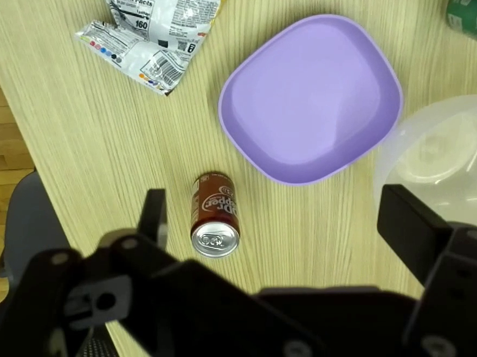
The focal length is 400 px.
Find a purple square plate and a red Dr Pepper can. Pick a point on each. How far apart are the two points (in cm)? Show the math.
Purple square plate: pixel (311, 100), depth ~ 46.7 cm
Red Dr Pepper can: pixel (215, 214), depth ~ 44.2 cm
Offset in the image plane ~ 17.4 cm
Depth offset = 46.7 - 44.2 = 2.5 cm
Total distance = sqrt(offset in the image plane**2 + depth offset**2) = sqrt(17.4**2 + 2.5**2) = 17.6 cm
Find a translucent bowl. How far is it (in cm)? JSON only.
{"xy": [461, 167], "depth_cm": 51.4}
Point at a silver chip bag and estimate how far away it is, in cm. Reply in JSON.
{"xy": [156, 27], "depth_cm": 40.5}
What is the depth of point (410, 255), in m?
0.137
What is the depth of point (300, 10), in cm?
42.0
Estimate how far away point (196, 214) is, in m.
0.456
